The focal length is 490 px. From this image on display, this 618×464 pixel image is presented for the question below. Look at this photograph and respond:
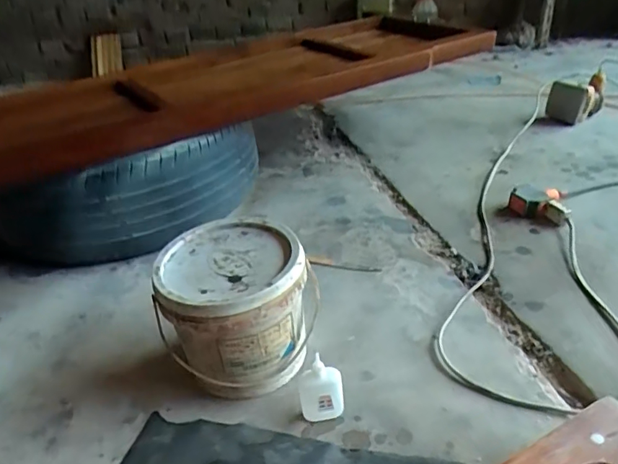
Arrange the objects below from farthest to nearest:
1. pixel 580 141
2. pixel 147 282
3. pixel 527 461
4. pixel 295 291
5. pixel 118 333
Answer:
1. pixel 580 141
2. pixel 147 282
3. pixel 118 333
4. pixel 295 291
5. pixel 527 461

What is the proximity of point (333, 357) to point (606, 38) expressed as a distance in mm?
1994

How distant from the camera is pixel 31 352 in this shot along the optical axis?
0.79 meters

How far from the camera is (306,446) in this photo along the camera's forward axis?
585 mm

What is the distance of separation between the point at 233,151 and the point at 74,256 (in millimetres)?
367

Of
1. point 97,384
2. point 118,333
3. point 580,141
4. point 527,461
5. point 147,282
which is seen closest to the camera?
point 527,461

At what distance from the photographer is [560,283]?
783 millimetres

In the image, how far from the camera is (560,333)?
2.316 feet

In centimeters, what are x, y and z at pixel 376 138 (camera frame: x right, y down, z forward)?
(17.9, -24.9, 131.2)

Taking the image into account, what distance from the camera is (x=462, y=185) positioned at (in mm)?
1070

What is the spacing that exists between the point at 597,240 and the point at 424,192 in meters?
0.34

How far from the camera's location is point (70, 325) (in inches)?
31.90

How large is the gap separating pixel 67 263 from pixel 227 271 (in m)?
0.49

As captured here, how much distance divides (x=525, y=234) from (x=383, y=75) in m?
0.50

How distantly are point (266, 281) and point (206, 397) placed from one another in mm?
204

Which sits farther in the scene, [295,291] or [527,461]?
[295,291]

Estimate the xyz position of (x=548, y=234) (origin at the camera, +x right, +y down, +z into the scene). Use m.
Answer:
(0.432, 0.004, 0.891)

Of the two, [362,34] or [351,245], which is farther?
[362,34]

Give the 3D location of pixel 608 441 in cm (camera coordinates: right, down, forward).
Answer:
(27.5, 19.2, 45.5)

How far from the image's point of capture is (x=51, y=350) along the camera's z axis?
0.79m

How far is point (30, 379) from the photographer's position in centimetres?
73.4

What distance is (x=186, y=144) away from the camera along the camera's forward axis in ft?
2.96

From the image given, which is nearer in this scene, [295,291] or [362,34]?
[295,291]
